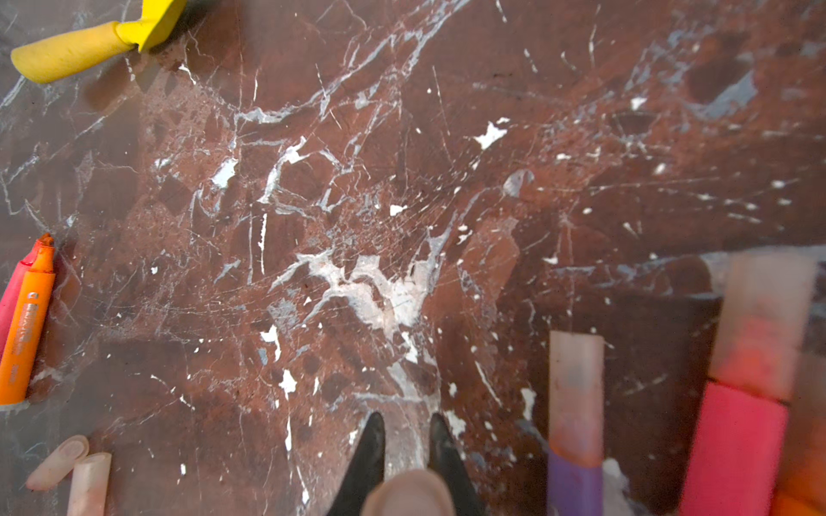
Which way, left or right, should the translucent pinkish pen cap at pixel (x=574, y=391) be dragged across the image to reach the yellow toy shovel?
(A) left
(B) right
A
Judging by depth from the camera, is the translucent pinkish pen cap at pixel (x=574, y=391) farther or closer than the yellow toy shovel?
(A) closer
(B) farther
A
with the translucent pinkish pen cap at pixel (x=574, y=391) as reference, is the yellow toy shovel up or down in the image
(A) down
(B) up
B
